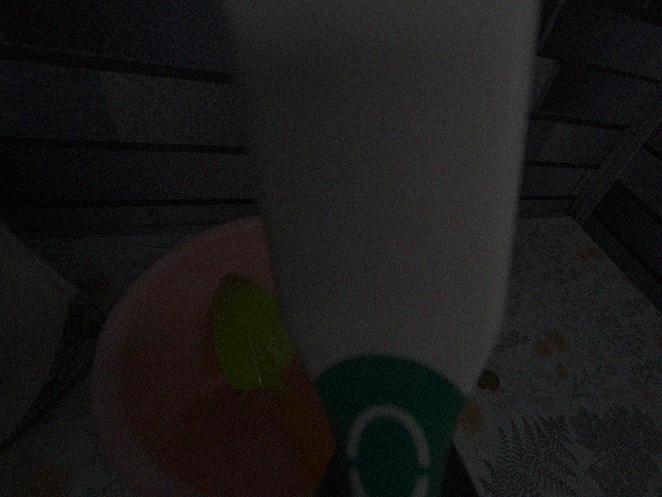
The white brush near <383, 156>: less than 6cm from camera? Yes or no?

Yes

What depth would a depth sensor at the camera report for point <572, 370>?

From the lens, point <572, 370> is about 44.2cm away.

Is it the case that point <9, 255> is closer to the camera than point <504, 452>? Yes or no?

Yes

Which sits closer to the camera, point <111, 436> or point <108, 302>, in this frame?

Between point <111, 436> and point <108, 302>, the one more in the foreground is point <111, 436>.

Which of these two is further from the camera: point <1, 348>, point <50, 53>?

Of the two, point <1, 348> and point <50, 53>, the farther is point <50, 53>.

